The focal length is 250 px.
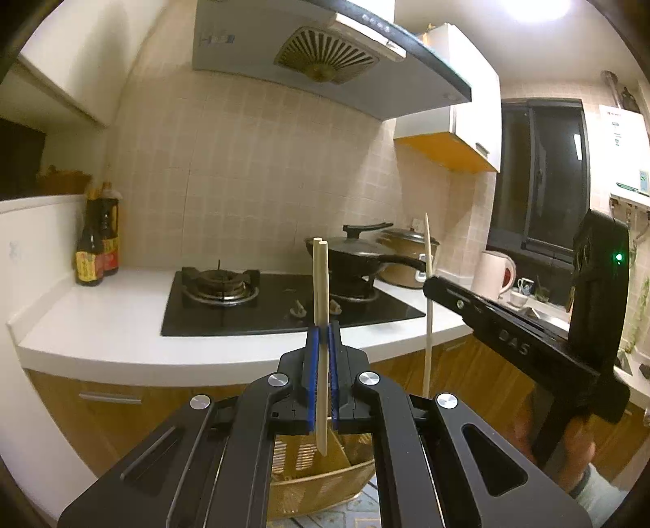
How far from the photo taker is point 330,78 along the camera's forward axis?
662 millimetres

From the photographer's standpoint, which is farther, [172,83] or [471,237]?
[471,237]

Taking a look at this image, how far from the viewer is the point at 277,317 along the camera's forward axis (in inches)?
21.69

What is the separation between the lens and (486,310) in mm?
104

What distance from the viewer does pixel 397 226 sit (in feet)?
3.969

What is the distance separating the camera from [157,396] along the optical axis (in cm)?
32.1

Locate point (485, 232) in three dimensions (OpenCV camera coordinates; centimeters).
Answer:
(97.9, -23.2, 129.4)

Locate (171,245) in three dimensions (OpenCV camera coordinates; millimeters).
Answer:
(-547, -86, 761)

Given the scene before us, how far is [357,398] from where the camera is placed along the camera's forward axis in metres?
0.072

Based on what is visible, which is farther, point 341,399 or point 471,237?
point 471,237

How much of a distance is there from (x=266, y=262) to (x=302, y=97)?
68.7 cm

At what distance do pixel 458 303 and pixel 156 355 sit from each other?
0.416 metres

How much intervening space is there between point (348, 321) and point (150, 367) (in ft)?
1.455

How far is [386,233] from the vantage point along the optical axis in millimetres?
1059

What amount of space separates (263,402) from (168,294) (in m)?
0.619

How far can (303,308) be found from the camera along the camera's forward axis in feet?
2.057

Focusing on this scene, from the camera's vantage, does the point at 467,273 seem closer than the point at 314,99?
No

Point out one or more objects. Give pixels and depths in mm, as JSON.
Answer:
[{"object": "white kettle", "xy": [498, 272], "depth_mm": 912}, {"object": "woven basket", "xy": [325, 483], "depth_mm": 175}, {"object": "black gas hob", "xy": [276, 305], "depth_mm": 619}, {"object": "lidded black pan", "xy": [362, 254], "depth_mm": 680}, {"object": "rice cooker", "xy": [400, 275], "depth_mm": 1017}]
